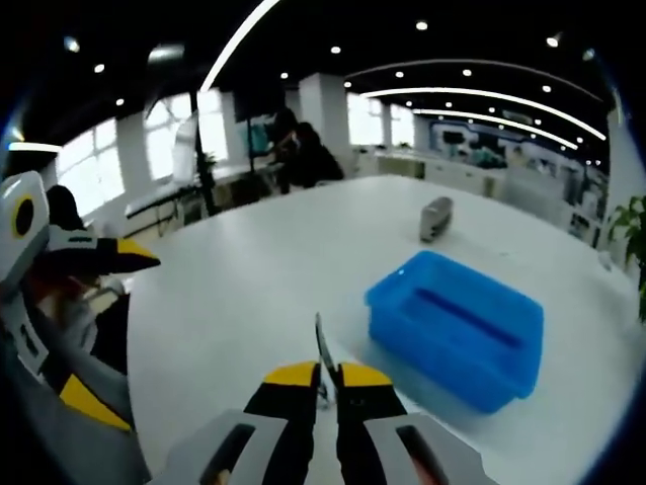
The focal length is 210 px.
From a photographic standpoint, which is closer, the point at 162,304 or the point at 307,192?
the point at 162,304

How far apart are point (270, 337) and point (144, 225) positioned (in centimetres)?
440.1

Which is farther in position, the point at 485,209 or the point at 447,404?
the point at 485,209

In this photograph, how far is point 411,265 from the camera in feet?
0.720

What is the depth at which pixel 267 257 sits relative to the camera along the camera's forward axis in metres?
0.355

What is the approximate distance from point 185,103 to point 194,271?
168.46 inches

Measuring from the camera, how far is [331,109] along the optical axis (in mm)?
3263

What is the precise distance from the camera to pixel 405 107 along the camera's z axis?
4925mm

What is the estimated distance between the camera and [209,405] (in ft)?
0.415

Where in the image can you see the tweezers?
(321, 355)

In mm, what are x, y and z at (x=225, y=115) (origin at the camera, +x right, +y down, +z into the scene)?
(-1897, -2503, 3347)

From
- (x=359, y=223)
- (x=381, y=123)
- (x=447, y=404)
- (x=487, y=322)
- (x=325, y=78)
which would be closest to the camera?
(x=447, y=404)

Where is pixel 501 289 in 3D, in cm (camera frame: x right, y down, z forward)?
(19.3, 4.6, 16.7)

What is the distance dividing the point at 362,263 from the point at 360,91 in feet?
17.578

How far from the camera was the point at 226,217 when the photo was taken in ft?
1.923

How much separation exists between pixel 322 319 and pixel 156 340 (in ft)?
0.702

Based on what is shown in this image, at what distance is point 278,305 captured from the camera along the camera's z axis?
0.816ft

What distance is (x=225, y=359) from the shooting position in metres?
0.175
